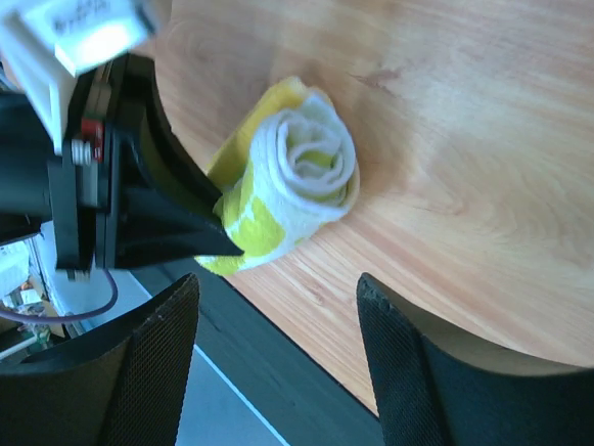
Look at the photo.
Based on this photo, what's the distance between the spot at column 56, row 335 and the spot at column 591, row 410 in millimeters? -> 4651 mm
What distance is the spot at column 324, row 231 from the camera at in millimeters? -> 240 mm
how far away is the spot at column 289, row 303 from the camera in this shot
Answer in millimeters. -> 290 mm
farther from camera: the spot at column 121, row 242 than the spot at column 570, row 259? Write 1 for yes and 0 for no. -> 1
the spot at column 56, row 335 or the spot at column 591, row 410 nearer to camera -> the spot at column 591, row 410
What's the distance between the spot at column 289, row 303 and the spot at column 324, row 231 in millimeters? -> 76 mm
